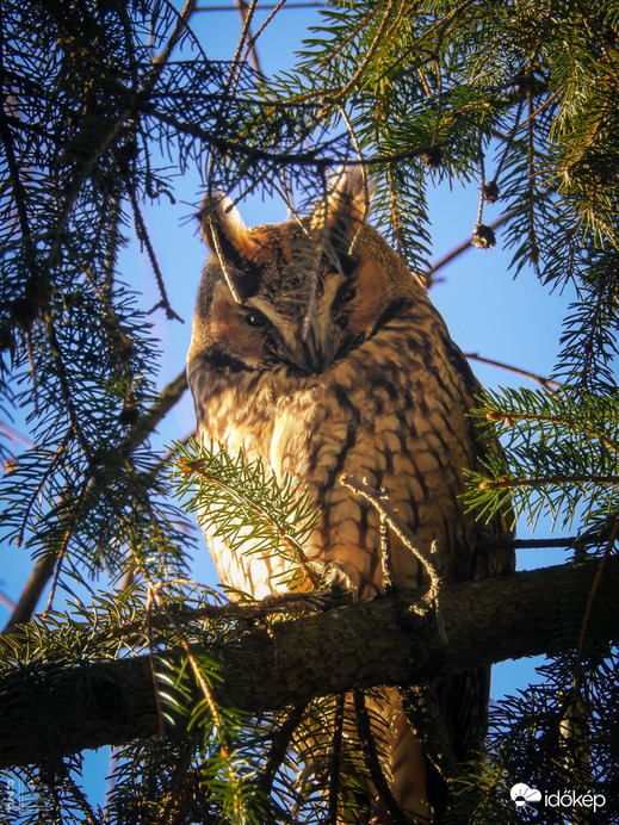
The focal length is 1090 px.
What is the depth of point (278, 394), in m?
0.58
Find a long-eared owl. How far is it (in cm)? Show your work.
Pixel: (350, 410)
Edges: (283, 224), (435, 806)
Apparent size = sqrt((435 - 283)**2 + (806 - 224)**2) = 602 px
Physical size ~ 31.2 cm
Distance = focal length * physical size / apparent size = 1090 * 31.2 / 602 = 56.5 cm
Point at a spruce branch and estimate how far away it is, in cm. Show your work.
Pixel: (249, 507)
Edges: (178, 447), (319, 577)
Apparent size = sqrt((319 - 178)**2 + (577 - 447)**2) = 192 px
Physical size ~ 7.8 cm
Distance = focal length * physical size / apparent size = 1090 * 7.8 / 192 = 44.3 cm
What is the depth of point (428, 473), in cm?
54.3
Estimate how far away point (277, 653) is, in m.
0.43
